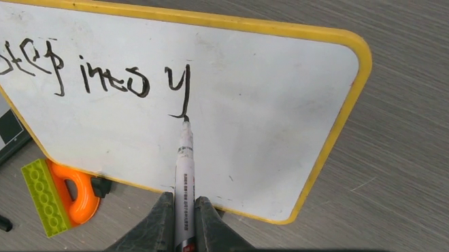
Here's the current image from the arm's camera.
Which is nearer in depth, the whiteboard or the lime-green studded brick?

whiteboard

How big is the lime-green studded brick along its longest side? In centimeters, please. Digits only.

9.6

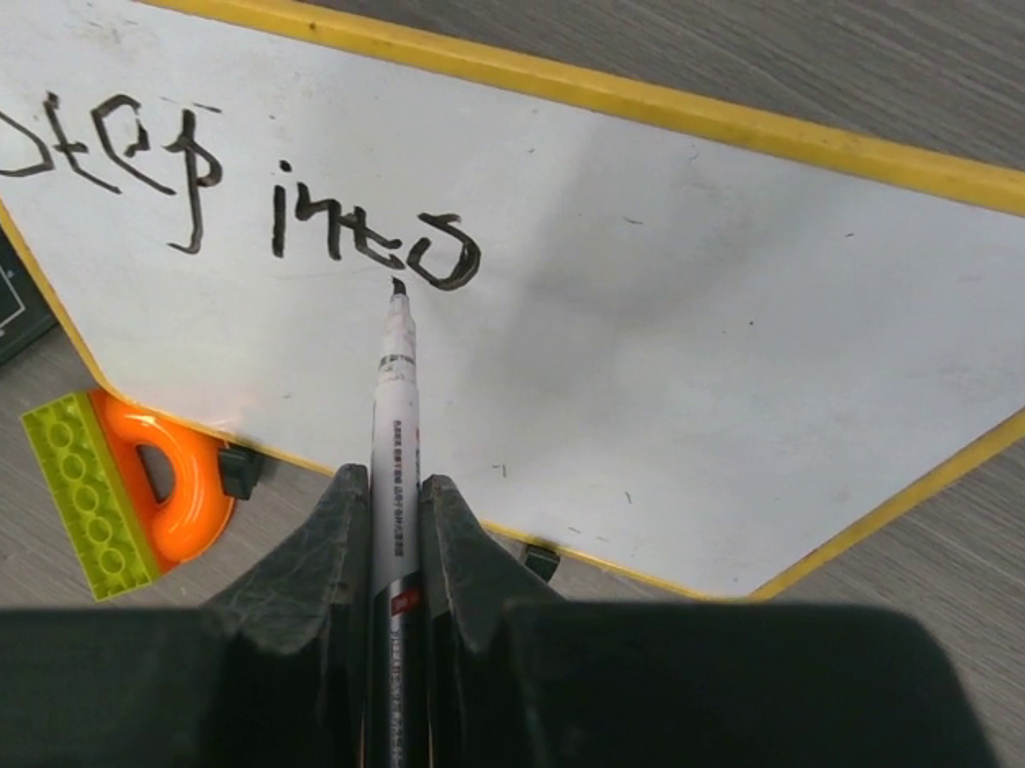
Which is nearer in depth, the marker or the whiteboard?

marker

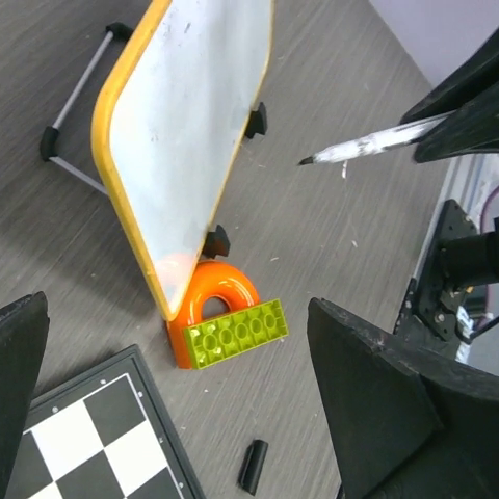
Which is nearer in depth, the chequered board or the lime-green studded brick at <237, 332>?

chequered board

